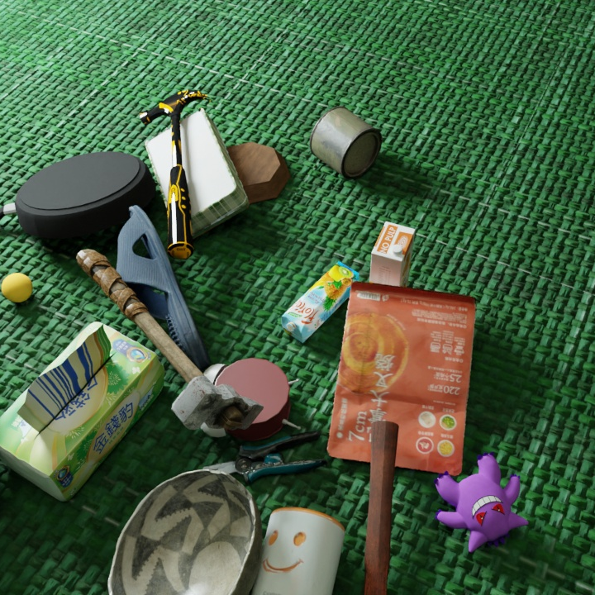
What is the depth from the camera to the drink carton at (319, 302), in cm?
102.4
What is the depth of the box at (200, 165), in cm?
115.3
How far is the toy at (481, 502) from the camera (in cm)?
84.2
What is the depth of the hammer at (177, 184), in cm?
111.0
